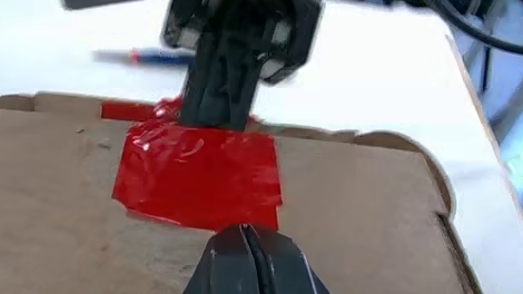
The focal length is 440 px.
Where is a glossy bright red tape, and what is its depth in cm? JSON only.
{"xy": [184, 176], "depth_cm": 12.6}
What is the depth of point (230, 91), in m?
0.168
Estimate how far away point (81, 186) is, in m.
0.124
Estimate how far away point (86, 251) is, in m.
0.109
